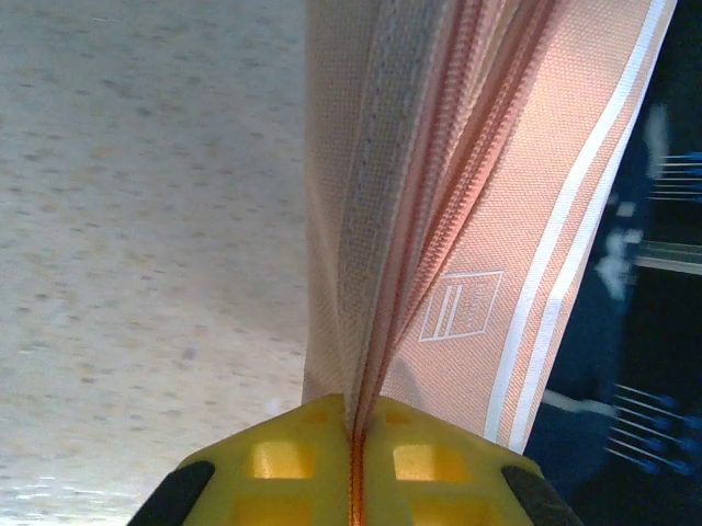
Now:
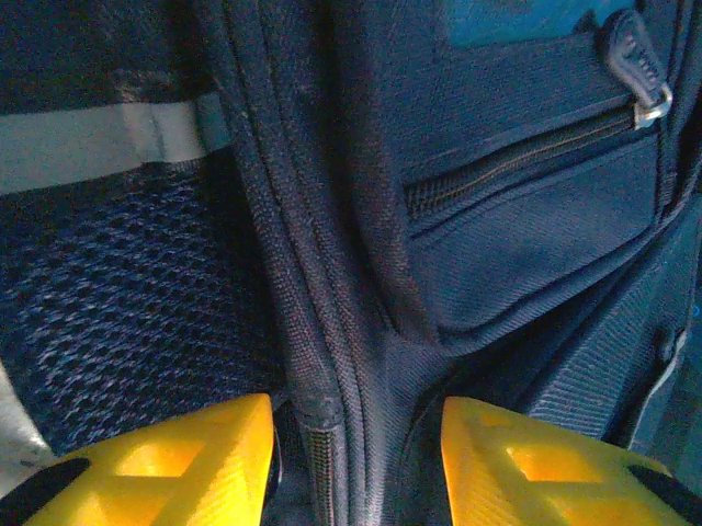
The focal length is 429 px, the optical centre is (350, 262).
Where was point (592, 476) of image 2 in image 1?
on the gripper
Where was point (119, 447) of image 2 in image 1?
on the gripper
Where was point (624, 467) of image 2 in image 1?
on the gripper
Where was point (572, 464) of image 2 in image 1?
on the gripper
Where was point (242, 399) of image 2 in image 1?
on the gripper
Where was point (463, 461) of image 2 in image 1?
on the gripper
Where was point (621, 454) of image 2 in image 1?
on the gripper
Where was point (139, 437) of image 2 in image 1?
on the gripper
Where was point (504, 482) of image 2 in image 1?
on the gripper
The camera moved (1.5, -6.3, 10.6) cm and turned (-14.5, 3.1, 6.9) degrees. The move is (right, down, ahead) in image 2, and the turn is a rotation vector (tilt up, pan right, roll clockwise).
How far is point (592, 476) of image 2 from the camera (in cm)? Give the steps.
Same point in image 1: it moves with the camera, so can't triangulate
Estimated depth: about 6.1 cm
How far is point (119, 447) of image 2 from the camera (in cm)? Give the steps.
Same point in image 1: it moves with the camera, so can't triangulate
Estimated depth: about 6.7 cm
